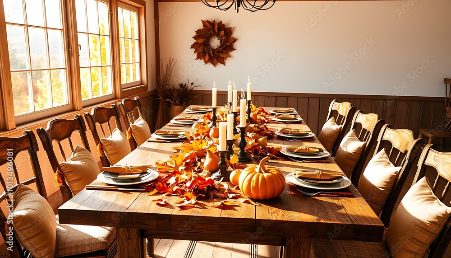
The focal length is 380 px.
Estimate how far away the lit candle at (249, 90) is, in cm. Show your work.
Edges: (249, 76), (248, 100)
Real size ≈ 19.1 cm
Size in pixels = √((249 - 248)² + (100 - 76)²) = 24 px
Distance = focal length × real size / size in pixels = 380 × 19.1 / 24 = 302.4 cm
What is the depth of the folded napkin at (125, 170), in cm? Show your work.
Edges: (102, 170), (147, 170)
Real size ≈ 21.4 cm
Size in pixels = 147 - 102 = 45 px
Distance = focal length × real size / size in pixels = 380 × 21.4 / 45 = 180.7 cm
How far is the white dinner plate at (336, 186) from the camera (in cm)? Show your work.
Edges: (284, 178), (351, 184)
Real size ≈ 30.5 cm
Size in pixels = √((351 - 284)² + (184 - 178)²) = 67 px
Distance = focal length × real size / size in pixels = 380 × 30.5 / 67 = 173.0 cm
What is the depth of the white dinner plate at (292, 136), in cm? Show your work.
Edges: (276, 134), (314, 135)
Real size ≈ 29.1 cm
Size in pixels = √((314 - 276)² + (135 - 134)²) = 38 px
Distance = focal length × real size / size in pixels = 380 × 29.1 / 38 = 291.0 cm
